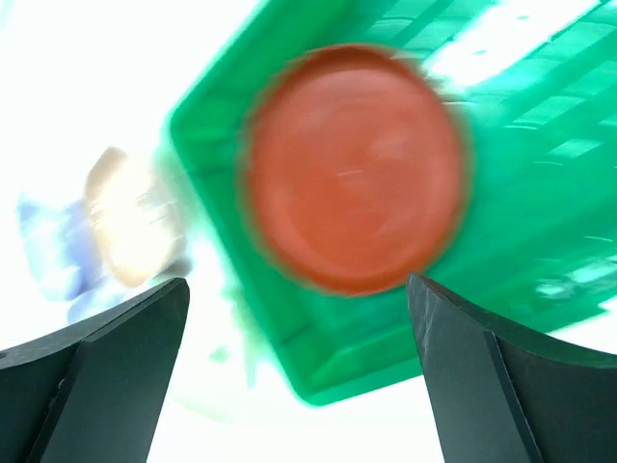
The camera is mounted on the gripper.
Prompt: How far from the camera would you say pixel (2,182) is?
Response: 58.1 cm.

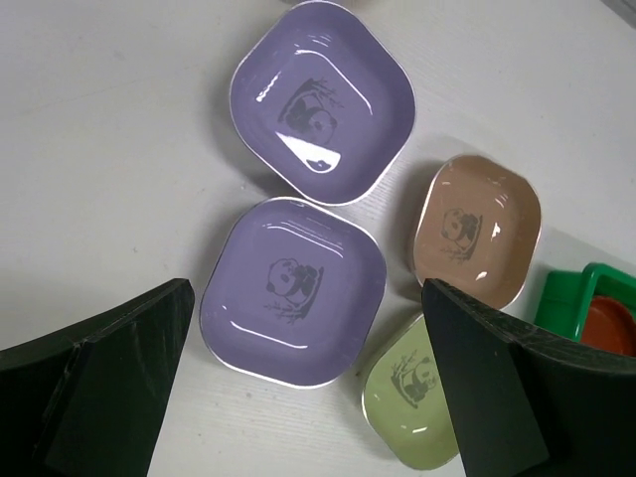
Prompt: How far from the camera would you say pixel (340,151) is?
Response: 35.2 cm.

